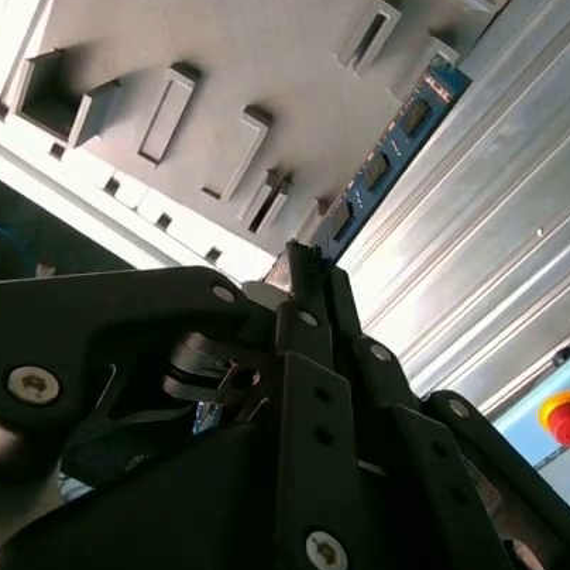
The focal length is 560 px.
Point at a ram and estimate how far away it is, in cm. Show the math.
Pixel: (394, 140)
Edges: (321, 253), (454, 67)
Size in pixels = √((454 - 321)² + (253 - 67)²) = 229 px
True size ≈ 6.0 cm
Depth = focal length · true size / size in pixels = 560 · 6.0 / 229 = 14.7 cm
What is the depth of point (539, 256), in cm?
36.2
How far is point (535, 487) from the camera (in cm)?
10.8
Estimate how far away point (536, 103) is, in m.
0.314
